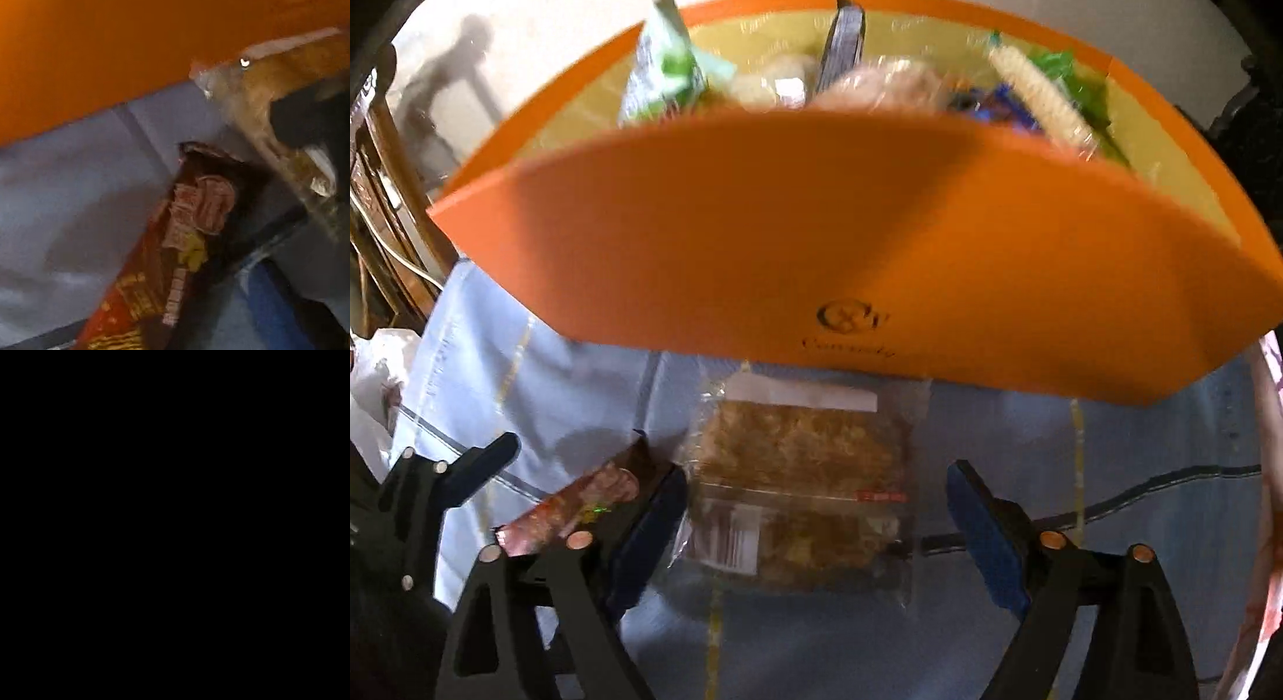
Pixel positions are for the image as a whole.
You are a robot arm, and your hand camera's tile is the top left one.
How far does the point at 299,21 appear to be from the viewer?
6.88 inches

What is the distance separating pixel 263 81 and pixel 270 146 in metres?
0.03

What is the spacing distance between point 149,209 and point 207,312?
4.3cm

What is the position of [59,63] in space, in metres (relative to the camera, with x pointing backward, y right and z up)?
(-0.136, -0.043, 0.042)

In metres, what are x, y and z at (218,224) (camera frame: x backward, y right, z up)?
(-0.121, 0.014, -0.016)

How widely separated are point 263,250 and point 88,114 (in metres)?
0.09

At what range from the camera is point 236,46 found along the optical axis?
0.559 feet

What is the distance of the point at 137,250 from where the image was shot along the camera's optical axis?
0.383 ft

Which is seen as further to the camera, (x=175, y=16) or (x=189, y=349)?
(x=175, y=16)

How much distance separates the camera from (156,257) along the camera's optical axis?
11.4 cm

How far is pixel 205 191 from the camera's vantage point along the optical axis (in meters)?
0.13

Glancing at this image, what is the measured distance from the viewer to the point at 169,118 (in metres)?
0.16

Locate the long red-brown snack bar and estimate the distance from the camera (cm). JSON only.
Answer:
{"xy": [137, 328], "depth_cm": 10.2}

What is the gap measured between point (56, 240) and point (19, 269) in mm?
17

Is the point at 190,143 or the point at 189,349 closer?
the point at 189,349

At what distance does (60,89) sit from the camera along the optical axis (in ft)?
0.48

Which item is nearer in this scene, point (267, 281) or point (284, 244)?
point (267, 281)

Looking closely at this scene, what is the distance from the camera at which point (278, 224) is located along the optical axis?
0.13 meters
